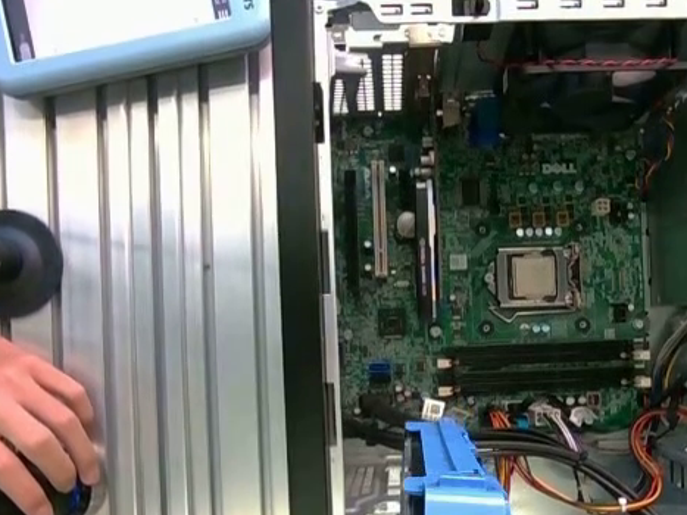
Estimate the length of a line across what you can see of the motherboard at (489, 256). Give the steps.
True size ~ 19.8 cm
Edges: (489, 144), (489, 403)
Apparent size = 403 - 144 = 259 px
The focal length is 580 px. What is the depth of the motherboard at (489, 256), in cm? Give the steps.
Depth = focal length * true size / apparent size = 580 * 19.8 / 259 = 44.3 cm
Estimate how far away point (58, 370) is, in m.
0.43
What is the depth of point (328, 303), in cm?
29.1
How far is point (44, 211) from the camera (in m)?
0.45
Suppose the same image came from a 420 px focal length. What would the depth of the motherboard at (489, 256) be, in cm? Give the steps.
Depth = focal length * true size / apparent size = 420 * 19.8 / 259 = 32.1 cm
